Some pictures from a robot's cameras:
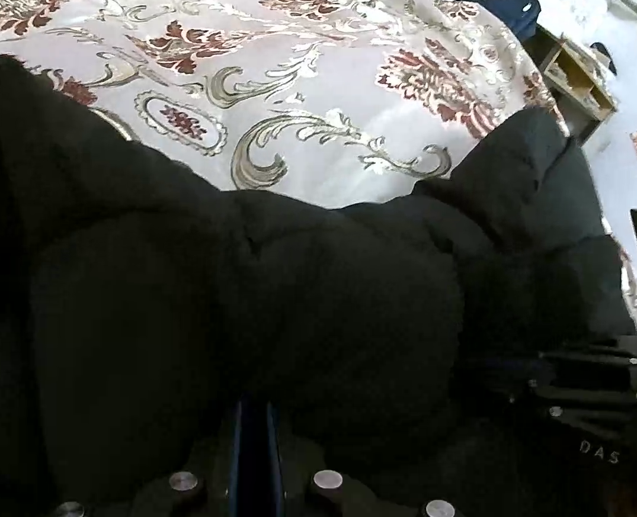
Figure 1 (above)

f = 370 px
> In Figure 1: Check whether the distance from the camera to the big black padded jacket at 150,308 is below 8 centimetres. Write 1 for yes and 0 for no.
0
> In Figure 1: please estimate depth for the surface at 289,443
Approx. 9.1 centimetres
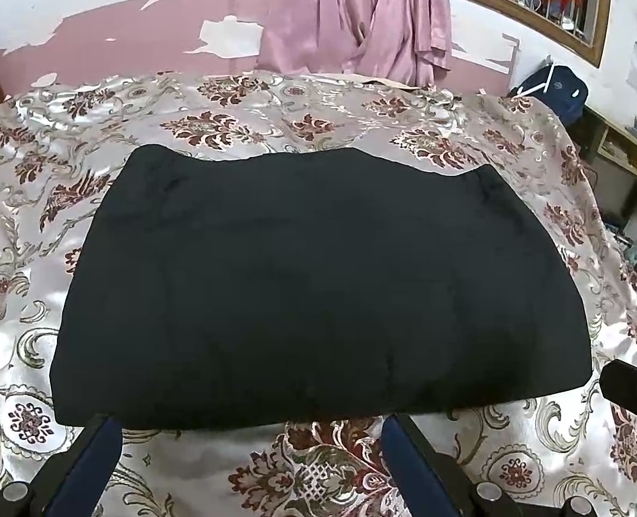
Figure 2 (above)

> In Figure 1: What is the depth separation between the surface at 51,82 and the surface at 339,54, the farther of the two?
Approx. 13.1 centimetres
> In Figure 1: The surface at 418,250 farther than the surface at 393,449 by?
Approx. 3.9 centimetres
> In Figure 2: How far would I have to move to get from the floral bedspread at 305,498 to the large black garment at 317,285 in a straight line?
Approx. 17.3 centimetres
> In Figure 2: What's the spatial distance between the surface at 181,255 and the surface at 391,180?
Approx. 22.8 centimetres
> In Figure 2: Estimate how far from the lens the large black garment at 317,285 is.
Approx. 26.7 centimetres
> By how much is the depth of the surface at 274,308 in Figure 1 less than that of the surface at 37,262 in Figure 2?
21.0 centimetres
